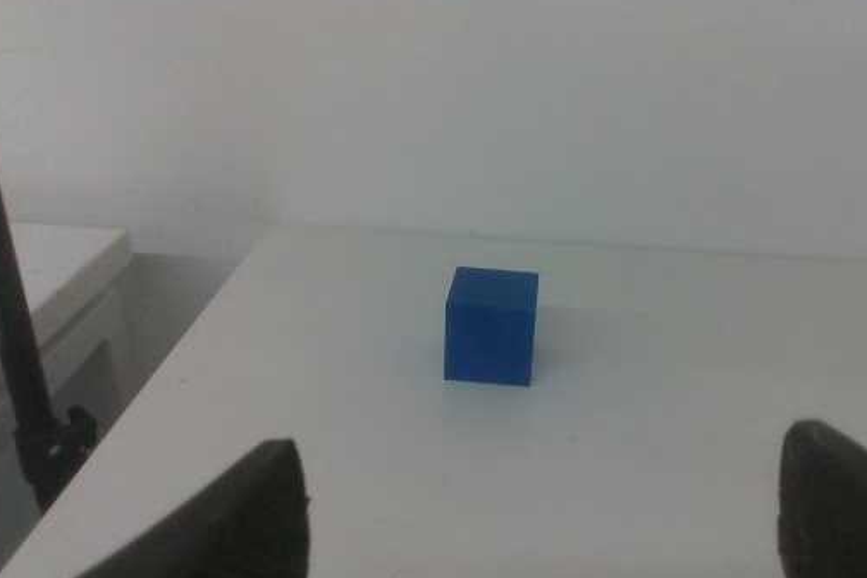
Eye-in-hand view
If we only count the gripper's forward direction, how far is the thin black pole from the fingertips? (in millimetres) Tell me briefly.
Answer: Estimated 294 millimetres.
how far do the fingers have to go forward to get to the blue cube
(in millimetres) Tell me briefly.
Answer: 304 millimetres or so.
Where's the blue cube relative to the claw, left or right? Tell me briefly.
Answer: Pretty sure it's left.
How should I move, left or right, to get my gripper in line with the thin black pole? Tell me briefly.
Answer: The answer is left.
